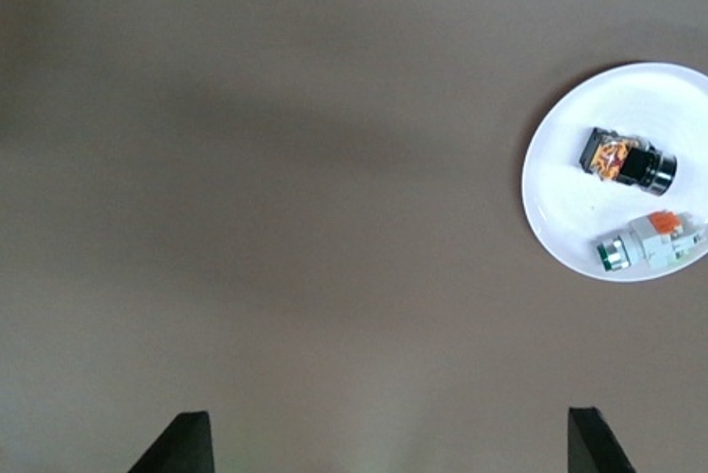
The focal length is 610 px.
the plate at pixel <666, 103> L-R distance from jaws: 0.20 m to the right.
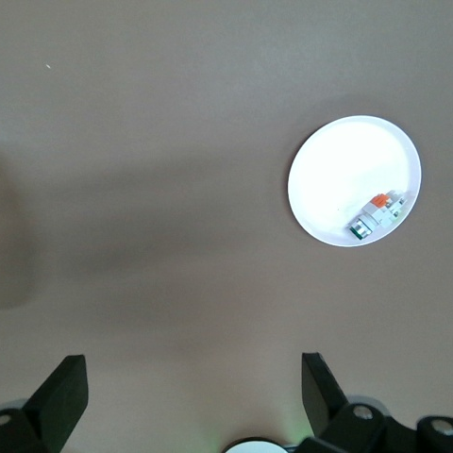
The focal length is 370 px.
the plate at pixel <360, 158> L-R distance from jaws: 0.21 m to the right.
